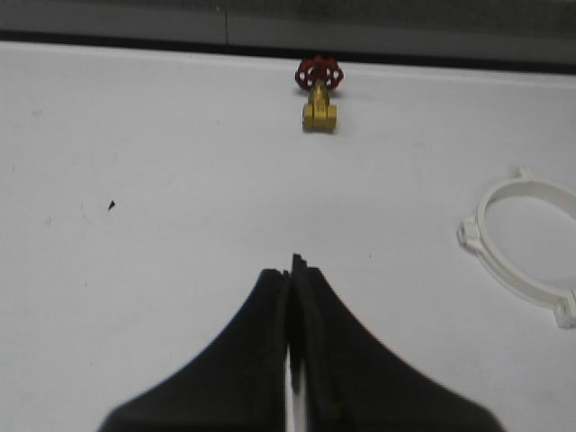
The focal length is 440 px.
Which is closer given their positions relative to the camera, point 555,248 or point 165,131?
point 555,248

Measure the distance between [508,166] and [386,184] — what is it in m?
0.136

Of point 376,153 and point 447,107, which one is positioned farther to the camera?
point 447,107

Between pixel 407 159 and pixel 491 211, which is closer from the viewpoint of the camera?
pixel 491 211

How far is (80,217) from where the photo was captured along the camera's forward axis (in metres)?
0.382

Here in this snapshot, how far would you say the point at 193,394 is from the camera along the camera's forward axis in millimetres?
64

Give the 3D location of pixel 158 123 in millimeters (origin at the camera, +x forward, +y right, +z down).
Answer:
(461, -135, -75)

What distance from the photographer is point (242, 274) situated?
0.358 m

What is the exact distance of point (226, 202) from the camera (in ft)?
1.324

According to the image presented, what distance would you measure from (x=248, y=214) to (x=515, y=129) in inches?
12.44

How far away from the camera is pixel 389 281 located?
14.27 inches

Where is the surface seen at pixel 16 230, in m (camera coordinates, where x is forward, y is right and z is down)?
(0.369, -0.226, 0.029)

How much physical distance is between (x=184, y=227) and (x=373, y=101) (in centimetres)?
26.3

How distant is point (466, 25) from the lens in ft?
1.641

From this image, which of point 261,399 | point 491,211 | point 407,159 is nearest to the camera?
point 261,399

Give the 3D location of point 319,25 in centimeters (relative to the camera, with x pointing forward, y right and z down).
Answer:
(51.6, 3.6, -19.8)

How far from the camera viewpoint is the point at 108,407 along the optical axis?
29.0cm

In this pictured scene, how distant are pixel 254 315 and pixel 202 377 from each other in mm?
26

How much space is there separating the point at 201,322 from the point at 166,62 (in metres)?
0.328

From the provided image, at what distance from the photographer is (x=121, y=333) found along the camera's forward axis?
0.321 meters

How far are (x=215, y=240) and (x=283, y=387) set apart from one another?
312 mm

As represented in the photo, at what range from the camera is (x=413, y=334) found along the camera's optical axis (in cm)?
33.5

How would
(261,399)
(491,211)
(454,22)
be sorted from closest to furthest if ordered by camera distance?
(261,399) < (491,211) < (454,22)
